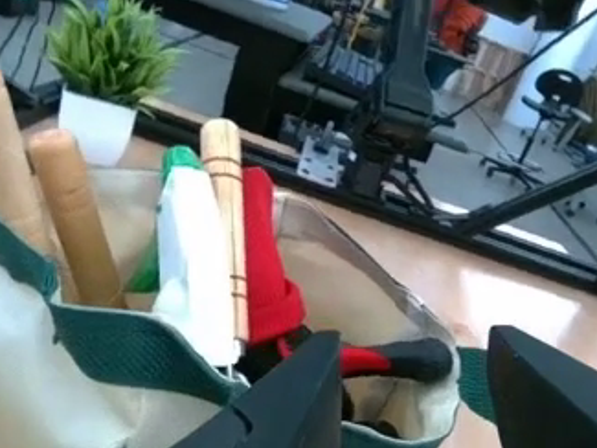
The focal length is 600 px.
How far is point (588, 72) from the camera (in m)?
4.919
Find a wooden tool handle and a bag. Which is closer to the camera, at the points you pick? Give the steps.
Wooden tool handle: pixel (63, 175), depth ≈ 21.5 cm
Bag: pixel (54, 388), depth ≈ 17.1 cm
Depths: 17.1 < 21.5
Closer: bag
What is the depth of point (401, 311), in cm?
25.4
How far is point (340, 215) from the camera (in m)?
0.711
